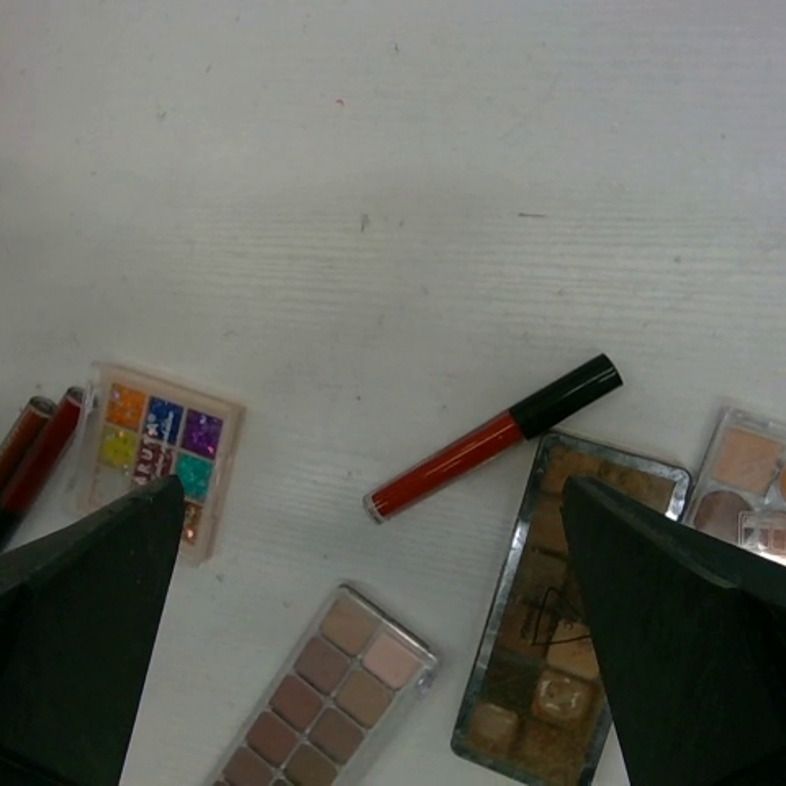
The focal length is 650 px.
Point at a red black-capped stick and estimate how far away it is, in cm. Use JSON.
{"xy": [537, 413], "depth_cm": 22.5}
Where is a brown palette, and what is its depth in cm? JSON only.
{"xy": [359, 667], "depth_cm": 25.6}
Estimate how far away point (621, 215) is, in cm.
22.3
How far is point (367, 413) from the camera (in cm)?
25.3
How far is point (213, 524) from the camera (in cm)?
27.1
